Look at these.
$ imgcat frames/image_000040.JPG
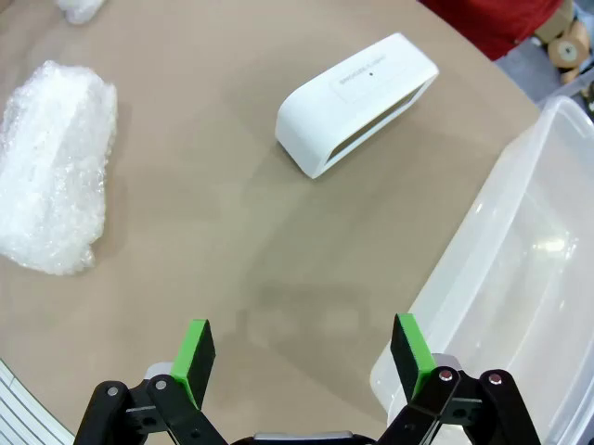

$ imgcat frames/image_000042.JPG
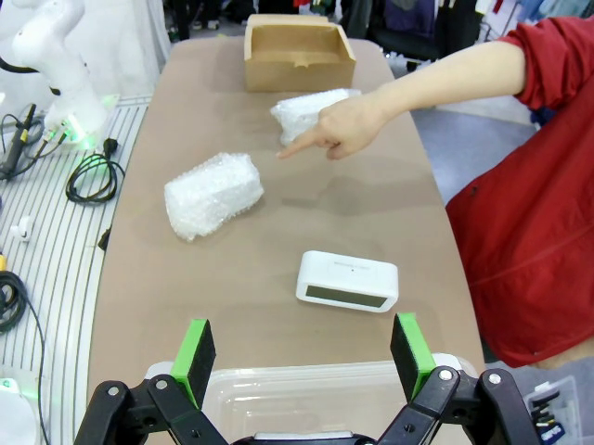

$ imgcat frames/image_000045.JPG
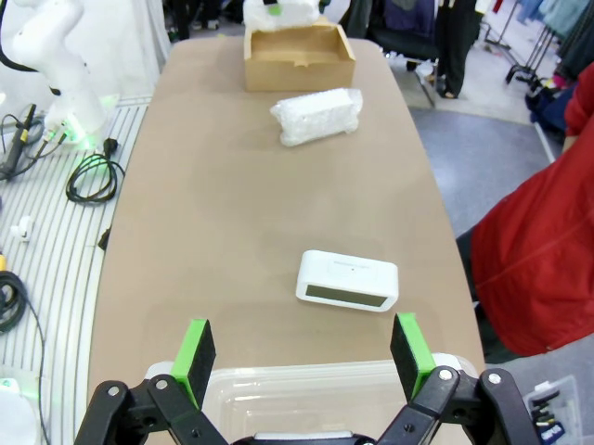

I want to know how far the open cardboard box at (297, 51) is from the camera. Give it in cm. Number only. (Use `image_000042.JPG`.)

81.6

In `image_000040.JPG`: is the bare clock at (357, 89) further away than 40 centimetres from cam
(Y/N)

N

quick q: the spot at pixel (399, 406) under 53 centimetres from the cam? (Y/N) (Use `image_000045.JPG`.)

Y

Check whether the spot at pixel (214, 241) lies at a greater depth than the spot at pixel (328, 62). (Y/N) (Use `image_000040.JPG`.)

N

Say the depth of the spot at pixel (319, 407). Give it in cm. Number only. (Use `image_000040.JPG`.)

25.2

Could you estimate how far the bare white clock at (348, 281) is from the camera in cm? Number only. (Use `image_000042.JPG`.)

42.8

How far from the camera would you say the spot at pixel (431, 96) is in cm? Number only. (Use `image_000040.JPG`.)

31.2

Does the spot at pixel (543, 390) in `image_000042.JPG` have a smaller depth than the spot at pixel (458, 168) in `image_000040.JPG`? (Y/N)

N

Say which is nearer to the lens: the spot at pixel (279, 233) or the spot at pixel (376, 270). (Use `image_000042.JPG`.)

spot at pixel (376, 270)

